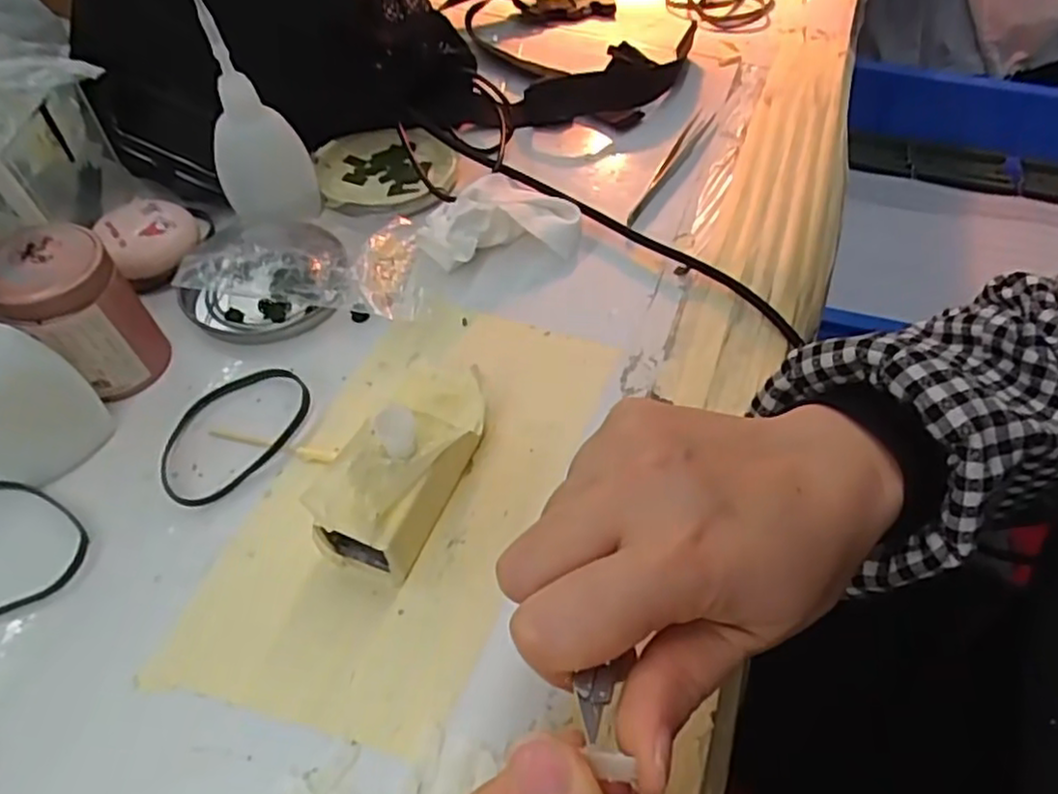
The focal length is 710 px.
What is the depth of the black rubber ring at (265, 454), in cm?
30.6
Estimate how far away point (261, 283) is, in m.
0.34
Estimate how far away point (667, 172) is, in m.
0.43
